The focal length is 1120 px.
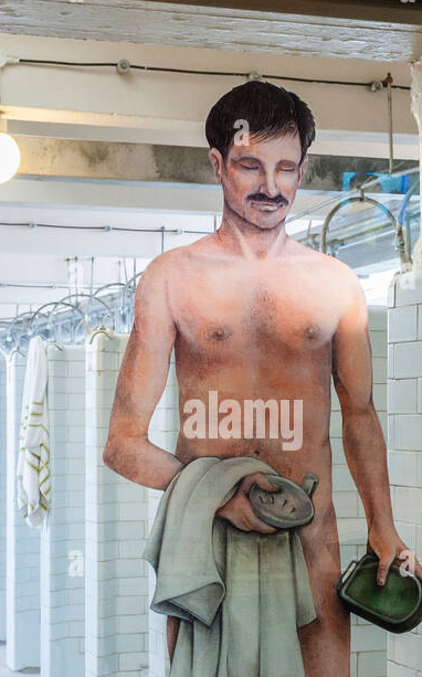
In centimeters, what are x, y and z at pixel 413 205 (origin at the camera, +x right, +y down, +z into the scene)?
(48, -31, 268)

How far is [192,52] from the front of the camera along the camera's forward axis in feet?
8.18

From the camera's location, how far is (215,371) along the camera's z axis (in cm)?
227

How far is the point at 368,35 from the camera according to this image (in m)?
2.45

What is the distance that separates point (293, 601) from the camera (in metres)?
2.27

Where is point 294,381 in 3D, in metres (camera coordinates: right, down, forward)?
(0.17, 0.09, 2.30)

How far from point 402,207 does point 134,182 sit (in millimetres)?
657

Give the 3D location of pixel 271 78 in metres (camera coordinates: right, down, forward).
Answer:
(0.13, -0.53, 2.41)

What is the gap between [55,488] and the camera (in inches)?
90.9

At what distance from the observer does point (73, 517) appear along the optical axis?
227cm

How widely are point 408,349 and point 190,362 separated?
1.76 feet

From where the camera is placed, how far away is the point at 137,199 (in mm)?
2397

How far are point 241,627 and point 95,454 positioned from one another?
0.46 m

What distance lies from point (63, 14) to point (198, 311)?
64 centimetres

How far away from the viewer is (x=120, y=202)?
241cm

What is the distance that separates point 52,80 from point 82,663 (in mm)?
1251

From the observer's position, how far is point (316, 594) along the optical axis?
7.52 feet

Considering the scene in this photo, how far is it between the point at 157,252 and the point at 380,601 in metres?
0.88
